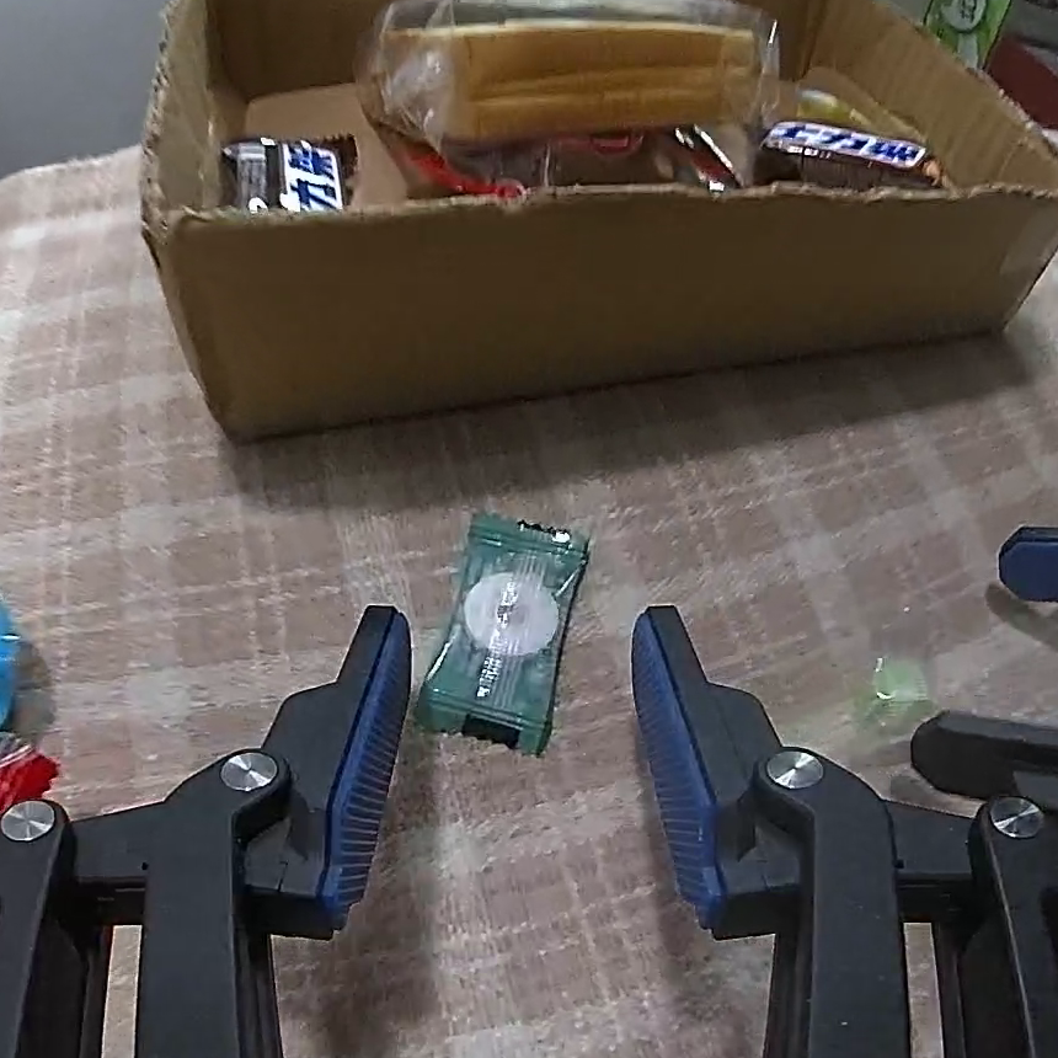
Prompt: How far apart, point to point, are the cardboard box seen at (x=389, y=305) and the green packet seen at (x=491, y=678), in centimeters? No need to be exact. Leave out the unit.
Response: 7

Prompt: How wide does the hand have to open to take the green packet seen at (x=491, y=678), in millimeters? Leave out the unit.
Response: 22

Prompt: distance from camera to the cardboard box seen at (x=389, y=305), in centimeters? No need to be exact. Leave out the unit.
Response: 14

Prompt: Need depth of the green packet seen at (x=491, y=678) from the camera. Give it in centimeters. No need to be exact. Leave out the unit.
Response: 13

